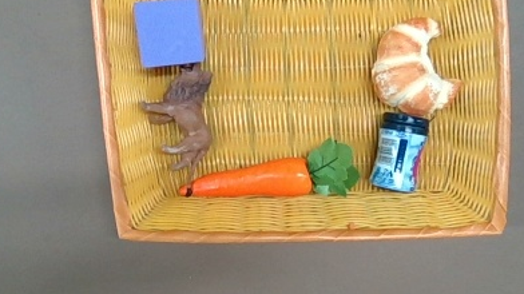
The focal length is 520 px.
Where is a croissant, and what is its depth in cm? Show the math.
Pixel: (408, 83)
Edges: (394, 27), (430, 116)
Apparent size = √((430 − 394)² + (116 − 27)²) = 96 px
Actual size ≈ 9.7 cm
Distance = focal length × actual size ÷ apparent size = 520 × 9.7 ÷ 96 = 52.5 cm
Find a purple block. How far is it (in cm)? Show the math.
Pixel: (167, 23)
Edges: (138, 35), (201, 29)
Apparent size = √((201 − 138)² + (35 − 29)²) = 63 px
Actual size ≈ 5.9 cm
Distance = focal length × actual size ÷ apparent size = 520 × 5.9 ÷ 63 = 48.7 cm
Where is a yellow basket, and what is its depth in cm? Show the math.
Pixel: (297, 14)
Edges: (100, 97), (509, 85)
Apparent size = √((509 − 100)² + (97 − 85)²) = 409 px
Actual size ≈ 39.3 cm
Distance = focal length × actual size ÷ apparent size = 520 × 39.3 ÷ 409 = 50.0 cm
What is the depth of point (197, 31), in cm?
48.8
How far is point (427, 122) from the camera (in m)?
0.53
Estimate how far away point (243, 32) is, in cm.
54.8
